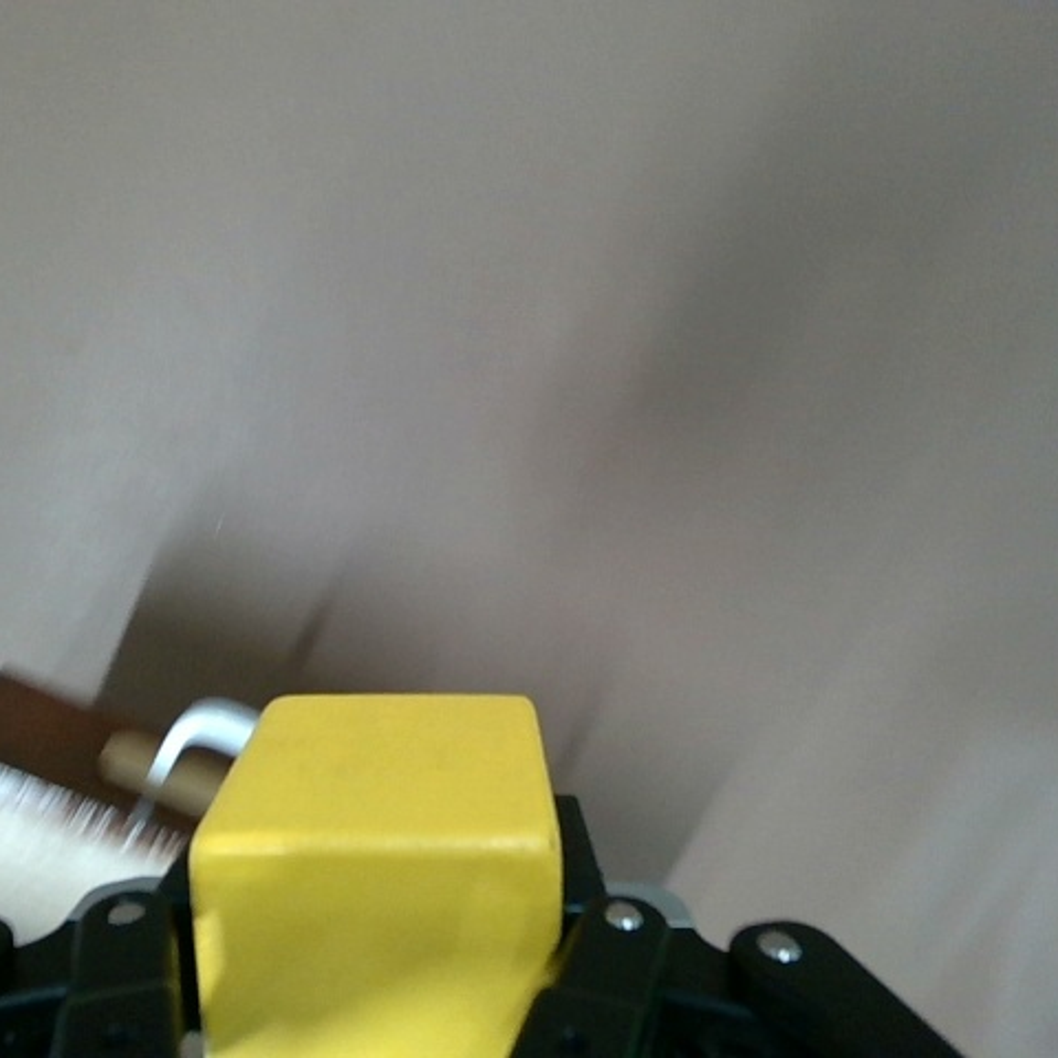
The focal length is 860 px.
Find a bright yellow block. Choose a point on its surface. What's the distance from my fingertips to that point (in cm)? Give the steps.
Where the fingertips would meet: at (403, 843), depth: about 16.4 cm
Bright yellow block: at (378, 847), depth: about 11.4 cm
Ahead = object depth - fingertip depth = 11.4 - 16.4 = -5.0 cm
Right of the fingertips: about 0.0 cm
Down from the fingertips: about -1.7 cm
Straight-line distance = sqrt(ahead^2 + right^2 + down^2) = sqrt((-5.0)^2 + 0.0^2 + (-1.7)^2) = 5.3 cm
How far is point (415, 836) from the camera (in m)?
0.12
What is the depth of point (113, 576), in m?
0.48
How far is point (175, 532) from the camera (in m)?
0.47
